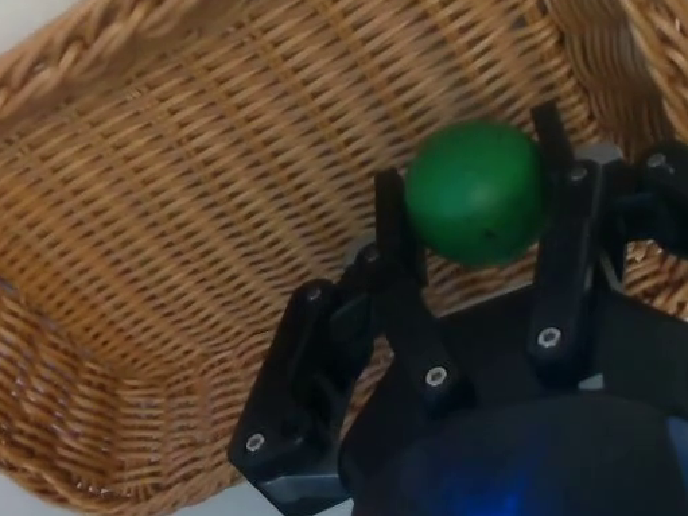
point [498, 76] z distance from camera = 285 mm
farther from camera (point [201, 81] vs point [94, 407]) = point [94, 407]
point [80, 177] camera distance = 311 mm
point [401, 125] range from camera = 296 mm
point [496, 7] depth estimate = 269 mm
depth of point [342, 57] = 280 mm
